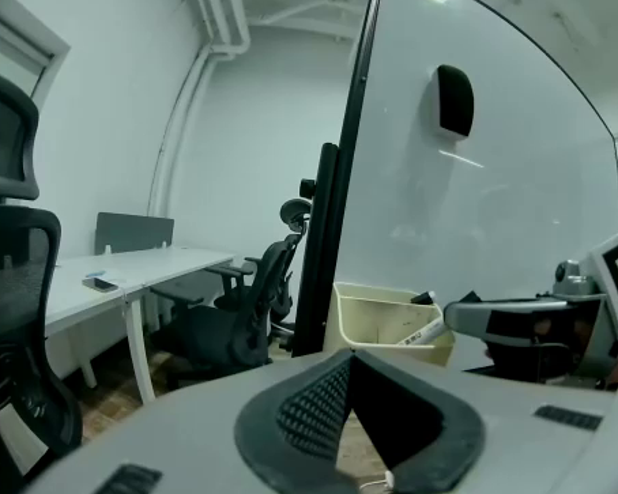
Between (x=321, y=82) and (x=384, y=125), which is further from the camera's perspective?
(x=321, y=82)

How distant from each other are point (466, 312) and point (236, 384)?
0.567 feet

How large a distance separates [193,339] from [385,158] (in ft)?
3.657

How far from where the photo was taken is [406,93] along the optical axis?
233 mm

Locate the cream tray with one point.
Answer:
[370,308]

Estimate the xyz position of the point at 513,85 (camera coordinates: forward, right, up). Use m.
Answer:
(0.221, 0.392, 0.340)

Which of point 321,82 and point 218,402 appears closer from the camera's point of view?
point 218,402

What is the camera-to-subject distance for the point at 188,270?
1.162 meters

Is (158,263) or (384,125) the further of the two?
(158,263)

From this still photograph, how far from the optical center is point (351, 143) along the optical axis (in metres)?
0.240

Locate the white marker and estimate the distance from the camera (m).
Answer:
(425, 332), 0.169 m

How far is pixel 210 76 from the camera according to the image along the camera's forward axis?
173.6 cm

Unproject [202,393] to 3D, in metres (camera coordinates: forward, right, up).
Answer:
(0.057, -0.037, -0.048)

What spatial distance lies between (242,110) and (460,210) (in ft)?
7.002

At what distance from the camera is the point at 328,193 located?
0.780 ft

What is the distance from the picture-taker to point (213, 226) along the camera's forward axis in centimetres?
184.0

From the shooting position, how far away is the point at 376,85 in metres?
0.234

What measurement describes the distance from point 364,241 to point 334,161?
106mm

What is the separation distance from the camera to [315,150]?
5.701 feet
